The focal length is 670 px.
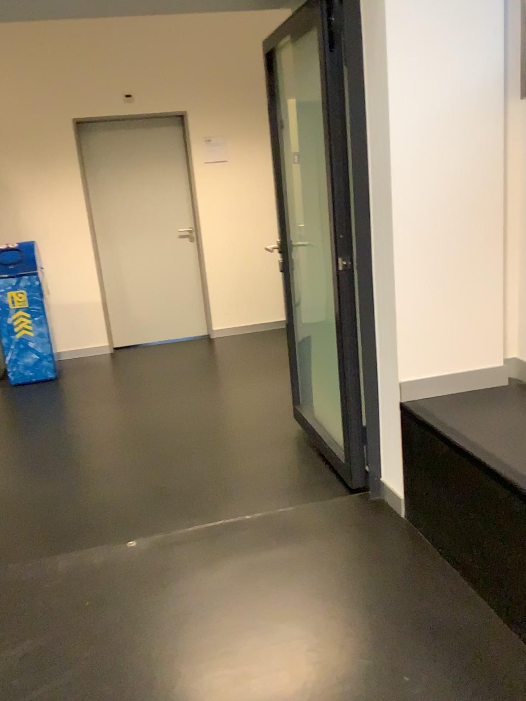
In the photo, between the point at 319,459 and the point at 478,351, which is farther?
the point at 319,459

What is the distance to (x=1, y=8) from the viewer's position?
255cm

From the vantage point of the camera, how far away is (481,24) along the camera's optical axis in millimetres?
2290

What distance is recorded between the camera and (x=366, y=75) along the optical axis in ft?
7.69

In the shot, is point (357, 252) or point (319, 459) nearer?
point (357, 252)

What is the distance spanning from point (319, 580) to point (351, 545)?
0.82 ft

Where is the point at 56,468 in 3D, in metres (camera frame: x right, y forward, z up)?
(-1.10, 3.58, -0.63)

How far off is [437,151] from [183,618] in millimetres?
1801

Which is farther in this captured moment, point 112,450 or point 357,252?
point 112,450

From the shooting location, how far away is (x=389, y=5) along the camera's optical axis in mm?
2206

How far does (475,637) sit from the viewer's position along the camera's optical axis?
196 cm

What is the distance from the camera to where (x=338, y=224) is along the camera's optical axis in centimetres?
270

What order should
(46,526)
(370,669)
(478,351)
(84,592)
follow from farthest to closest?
(46,526)
(478,351)
(84,592)
(370,669)

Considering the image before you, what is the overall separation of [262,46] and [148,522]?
2.36 meters

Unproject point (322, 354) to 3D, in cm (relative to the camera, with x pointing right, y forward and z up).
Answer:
(30, 343, -2)

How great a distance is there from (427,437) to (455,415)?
13 centimetres

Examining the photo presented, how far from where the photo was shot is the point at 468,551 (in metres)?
2.18

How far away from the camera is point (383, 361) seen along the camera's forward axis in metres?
2.62

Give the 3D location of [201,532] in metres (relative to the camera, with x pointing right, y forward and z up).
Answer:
(-0.25, 2.72, -0.74)

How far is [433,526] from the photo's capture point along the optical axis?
7.89 ft

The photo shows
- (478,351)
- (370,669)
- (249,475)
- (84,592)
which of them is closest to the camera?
(370,669)

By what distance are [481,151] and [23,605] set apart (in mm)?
2268

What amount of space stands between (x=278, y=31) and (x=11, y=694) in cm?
292
